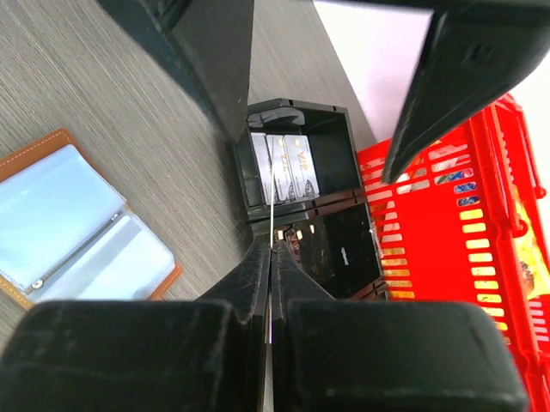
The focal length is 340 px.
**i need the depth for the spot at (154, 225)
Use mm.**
About 310 mm

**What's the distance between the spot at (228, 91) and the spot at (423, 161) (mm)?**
About 330 mm

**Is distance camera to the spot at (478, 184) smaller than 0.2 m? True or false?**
False

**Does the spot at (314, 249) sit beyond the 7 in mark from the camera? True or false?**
True

